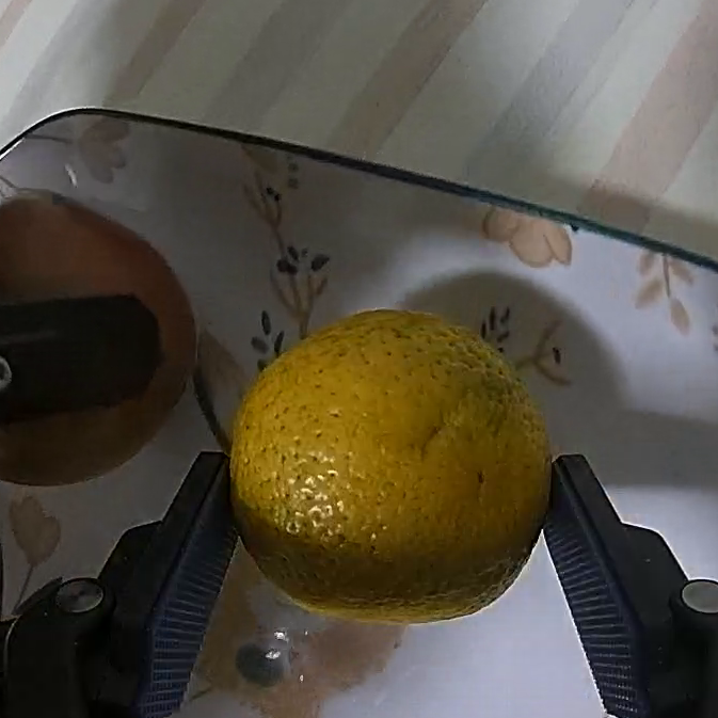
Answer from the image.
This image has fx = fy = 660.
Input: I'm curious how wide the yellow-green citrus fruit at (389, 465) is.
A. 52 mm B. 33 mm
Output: A
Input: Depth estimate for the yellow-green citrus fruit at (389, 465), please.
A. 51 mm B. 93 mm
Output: B
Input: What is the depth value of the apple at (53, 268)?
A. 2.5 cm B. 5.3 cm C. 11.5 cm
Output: C
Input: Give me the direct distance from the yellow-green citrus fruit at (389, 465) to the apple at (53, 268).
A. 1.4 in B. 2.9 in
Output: B
